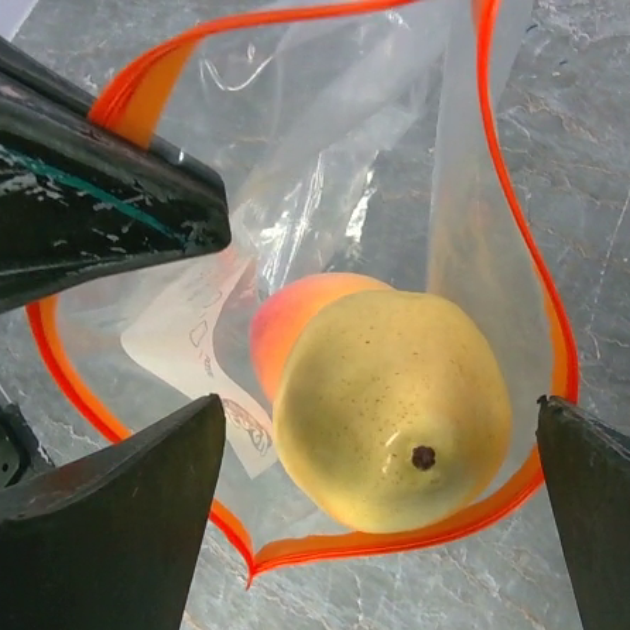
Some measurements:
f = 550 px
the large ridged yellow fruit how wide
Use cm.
6.8
